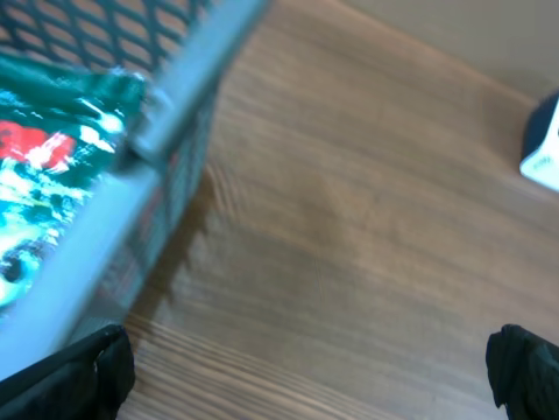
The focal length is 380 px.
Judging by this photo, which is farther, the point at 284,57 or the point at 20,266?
the point at 284,57

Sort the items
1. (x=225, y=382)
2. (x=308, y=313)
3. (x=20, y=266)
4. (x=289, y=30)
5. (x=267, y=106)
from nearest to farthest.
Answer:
(x=20, y=266)
(x=225, y=382)
(x=308, y=313)
(x=267, y=106)
(x=289, y=30)

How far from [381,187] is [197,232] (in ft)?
0.742

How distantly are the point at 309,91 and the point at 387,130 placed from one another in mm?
115

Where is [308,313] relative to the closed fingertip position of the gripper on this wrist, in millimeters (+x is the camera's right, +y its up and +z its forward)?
(23, -74, 300)

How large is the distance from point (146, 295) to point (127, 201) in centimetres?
28.3

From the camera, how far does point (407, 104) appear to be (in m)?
0.517

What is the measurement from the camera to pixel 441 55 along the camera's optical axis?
0.561 m

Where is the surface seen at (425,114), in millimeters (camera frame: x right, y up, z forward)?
(206, 134, 516)

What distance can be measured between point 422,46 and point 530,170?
246mm

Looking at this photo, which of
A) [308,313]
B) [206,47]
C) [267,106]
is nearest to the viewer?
[206,47]

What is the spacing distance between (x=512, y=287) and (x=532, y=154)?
185 millimetres

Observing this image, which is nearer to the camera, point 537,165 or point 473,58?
point 537,165

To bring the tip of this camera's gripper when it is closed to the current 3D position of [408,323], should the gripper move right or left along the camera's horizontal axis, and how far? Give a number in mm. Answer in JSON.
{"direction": "right", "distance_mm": 136}

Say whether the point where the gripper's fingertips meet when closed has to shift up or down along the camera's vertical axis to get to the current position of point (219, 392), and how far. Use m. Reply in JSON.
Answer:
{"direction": "down", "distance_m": 0.136}

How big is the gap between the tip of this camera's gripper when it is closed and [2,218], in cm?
27.4

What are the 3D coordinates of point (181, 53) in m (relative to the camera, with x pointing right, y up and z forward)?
(-0.033, 0.054, 0.133)

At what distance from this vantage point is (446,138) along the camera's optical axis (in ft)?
1.667

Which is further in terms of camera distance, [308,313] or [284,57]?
[284,57]

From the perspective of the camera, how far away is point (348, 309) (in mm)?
404

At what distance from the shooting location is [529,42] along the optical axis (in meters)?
0.502

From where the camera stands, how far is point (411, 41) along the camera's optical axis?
56.0 centimetres

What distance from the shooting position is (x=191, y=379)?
0.357 m

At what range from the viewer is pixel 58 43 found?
348 mm

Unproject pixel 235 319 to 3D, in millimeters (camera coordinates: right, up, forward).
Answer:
(-43, -109, 382)

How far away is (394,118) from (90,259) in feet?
1.524

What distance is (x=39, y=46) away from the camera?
1.162ft
